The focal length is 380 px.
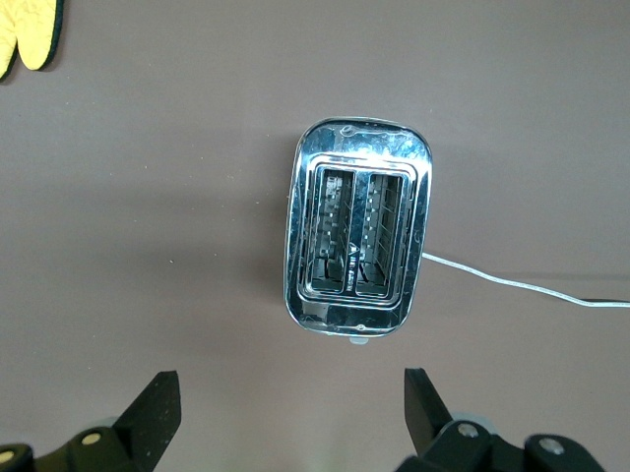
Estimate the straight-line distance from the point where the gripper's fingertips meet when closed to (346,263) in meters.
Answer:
0.272

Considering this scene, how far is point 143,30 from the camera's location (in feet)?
1.818

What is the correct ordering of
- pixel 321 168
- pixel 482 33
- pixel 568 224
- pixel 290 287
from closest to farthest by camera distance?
pixel 321 168 → pixel 290 287 → pixel 482 33 → pixel 568 224

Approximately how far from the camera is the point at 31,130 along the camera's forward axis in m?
0.583

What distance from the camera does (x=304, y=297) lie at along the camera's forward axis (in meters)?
0.439

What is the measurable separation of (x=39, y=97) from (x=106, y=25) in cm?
15.2

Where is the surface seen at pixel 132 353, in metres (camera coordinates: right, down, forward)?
(-0.318, 0.200, 0.650)

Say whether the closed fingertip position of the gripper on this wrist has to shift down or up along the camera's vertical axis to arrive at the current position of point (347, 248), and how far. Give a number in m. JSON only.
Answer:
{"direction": "up", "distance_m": 0.048}

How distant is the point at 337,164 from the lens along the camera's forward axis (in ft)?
1.338

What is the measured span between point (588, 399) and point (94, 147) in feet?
3.015

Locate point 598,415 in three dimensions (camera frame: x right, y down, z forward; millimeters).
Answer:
(488, 310, 657)

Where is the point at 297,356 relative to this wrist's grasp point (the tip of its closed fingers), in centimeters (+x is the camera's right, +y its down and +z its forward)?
(-2.2, 14.2, 48.2)

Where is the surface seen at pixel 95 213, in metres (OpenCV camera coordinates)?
(-0.355, -0.038, 0.606)

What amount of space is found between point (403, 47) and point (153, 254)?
50.0 centimetres

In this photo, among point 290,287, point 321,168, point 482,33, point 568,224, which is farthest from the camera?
point 568,224

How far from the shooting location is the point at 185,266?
2.033ft

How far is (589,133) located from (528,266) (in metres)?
0.221

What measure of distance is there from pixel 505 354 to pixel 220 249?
50.6 cm

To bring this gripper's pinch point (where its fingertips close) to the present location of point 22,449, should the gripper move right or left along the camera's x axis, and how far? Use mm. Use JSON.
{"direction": "left", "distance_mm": 66}

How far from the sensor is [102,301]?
0.633 m

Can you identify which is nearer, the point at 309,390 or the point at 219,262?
the point at 219,262

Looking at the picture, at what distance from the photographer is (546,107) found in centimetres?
56.3

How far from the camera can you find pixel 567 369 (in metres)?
0.641

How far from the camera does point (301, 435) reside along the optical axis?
0.674m

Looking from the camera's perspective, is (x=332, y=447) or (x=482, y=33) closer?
(x=482, y=33)

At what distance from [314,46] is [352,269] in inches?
13.41

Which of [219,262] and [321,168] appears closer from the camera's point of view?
[321,168]
